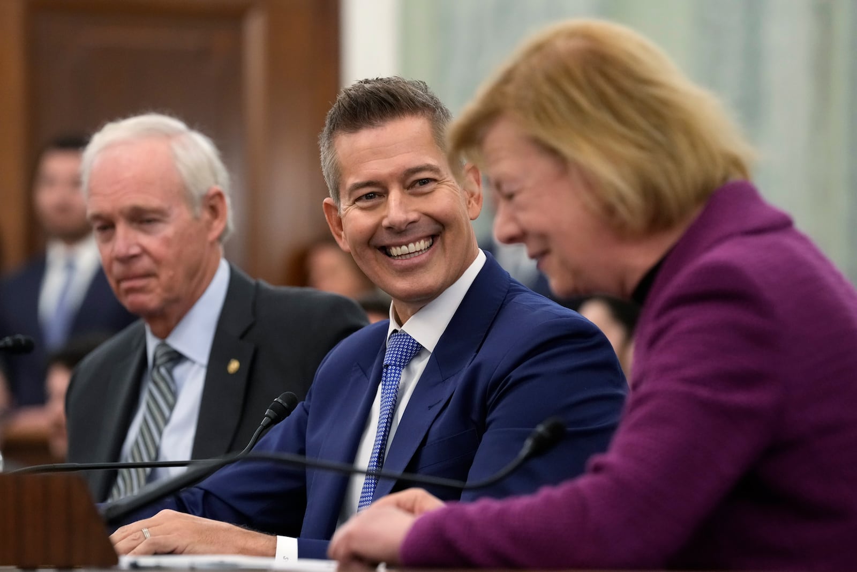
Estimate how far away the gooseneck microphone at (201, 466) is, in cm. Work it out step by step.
Opposite edges: (107, 523), (296, 404)
Actual span across the line of sight ≈ 21.6 cm
Span in pixels = √((296 - 107)² + (523 - 404)²) = 223 px
Focal length ≈ 4240 px
Depth = focal length × actual span / span in pixels = 4240 × 21.6 / 223 = 410.7 cm
